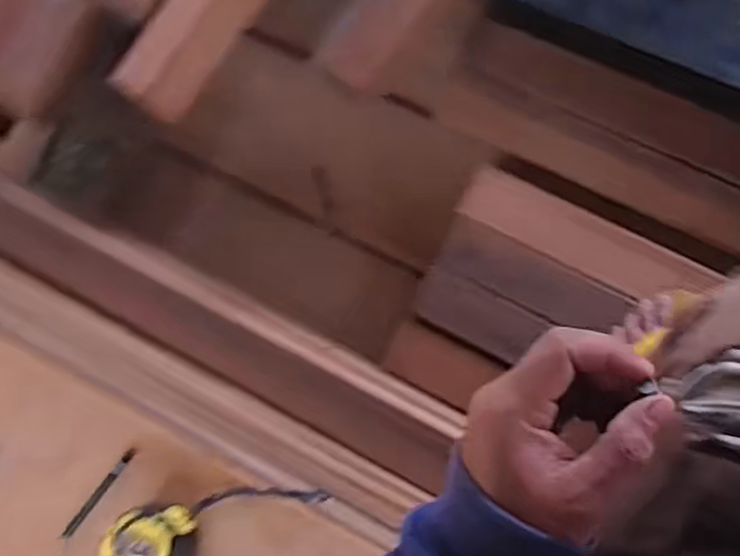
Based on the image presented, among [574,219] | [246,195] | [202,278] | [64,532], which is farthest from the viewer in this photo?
[246,195]

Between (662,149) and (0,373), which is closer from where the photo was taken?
(0,373)

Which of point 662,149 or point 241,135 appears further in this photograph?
point 241,135

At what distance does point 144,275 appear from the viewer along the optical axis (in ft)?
3.093

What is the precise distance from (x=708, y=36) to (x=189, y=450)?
0.724m

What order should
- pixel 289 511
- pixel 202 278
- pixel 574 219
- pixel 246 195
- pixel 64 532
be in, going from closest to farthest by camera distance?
pixel 289 511 < pixel 64 532 < pixel 574 219 < pixel 202 278 < pixel 246 195

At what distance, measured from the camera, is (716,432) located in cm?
34.4

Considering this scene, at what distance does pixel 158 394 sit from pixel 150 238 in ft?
1.302

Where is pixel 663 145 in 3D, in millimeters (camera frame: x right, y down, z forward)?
(380, -168, 906)

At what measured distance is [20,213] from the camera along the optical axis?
95.5cm

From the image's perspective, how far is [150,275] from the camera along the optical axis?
0.947 m

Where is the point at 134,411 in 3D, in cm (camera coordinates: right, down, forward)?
(-20.6, 12.7, 69.0)

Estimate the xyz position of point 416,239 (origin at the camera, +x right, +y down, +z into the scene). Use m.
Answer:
(0.081, -0.053, 1.135)

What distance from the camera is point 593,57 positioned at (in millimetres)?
928

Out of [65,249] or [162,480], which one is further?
[65,249]

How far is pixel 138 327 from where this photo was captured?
906 millimetres

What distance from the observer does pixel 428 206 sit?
1.131 metres

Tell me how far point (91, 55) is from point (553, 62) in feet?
1.880

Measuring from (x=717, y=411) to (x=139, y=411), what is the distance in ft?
1.696

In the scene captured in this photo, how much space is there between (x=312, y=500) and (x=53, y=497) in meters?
0.254

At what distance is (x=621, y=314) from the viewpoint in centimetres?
80.3

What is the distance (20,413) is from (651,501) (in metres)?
0.608

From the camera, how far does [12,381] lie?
73.3 cm
